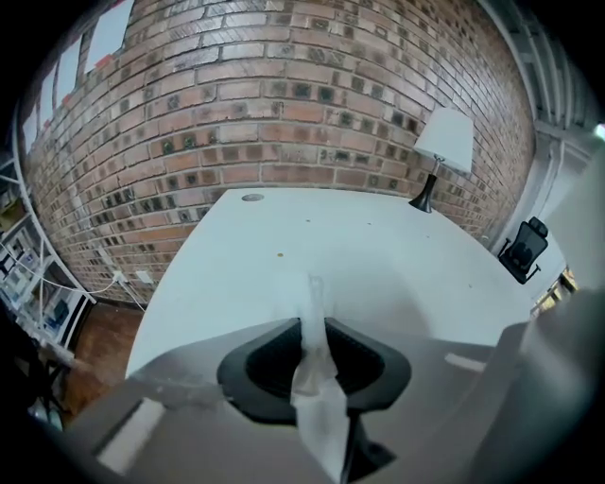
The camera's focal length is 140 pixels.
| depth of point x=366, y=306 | 14.0 cm. |
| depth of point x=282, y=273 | 16.6 cm. |
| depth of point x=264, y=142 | 34.4 cm. |
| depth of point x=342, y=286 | 15.9 cm. |
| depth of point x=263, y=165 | 38.6 cm. |
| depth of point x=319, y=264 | 18.4 cm. |
